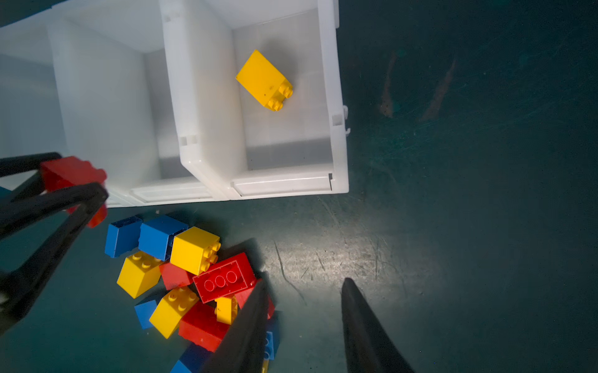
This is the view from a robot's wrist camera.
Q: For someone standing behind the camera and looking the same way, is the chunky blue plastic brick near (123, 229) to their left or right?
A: Left
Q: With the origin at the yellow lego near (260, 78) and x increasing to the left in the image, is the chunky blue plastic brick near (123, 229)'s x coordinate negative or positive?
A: Positive
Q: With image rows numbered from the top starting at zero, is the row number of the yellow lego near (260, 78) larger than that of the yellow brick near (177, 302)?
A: No
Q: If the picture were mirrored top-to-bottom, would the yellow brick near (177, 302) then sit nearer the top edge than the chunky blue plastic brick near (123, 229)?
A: Yes
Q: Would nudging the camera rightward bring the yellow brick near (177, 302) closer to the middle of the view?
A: No
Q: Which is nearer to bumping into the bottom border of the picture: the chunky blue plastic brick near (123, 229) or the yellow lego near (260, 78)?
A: The chunky blue plastic brick
